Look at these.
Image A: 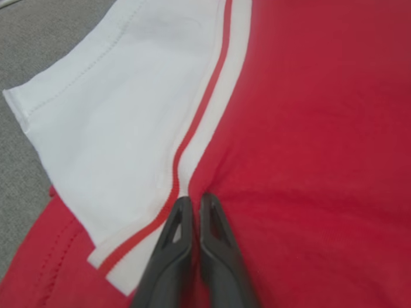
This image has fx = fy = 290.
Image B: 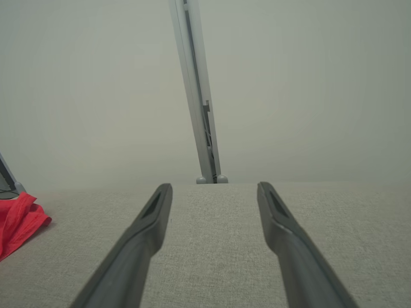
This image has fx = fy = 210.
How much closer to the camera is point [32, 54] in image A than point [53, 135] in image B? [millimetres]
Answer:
665
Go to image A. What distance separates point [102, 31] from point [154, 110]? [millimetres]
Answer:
75
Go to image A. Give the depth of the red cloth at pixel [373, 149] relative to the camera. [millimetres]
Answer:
101
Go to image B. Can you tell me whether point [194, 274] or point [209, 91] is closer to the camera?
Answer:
point [194, 274]
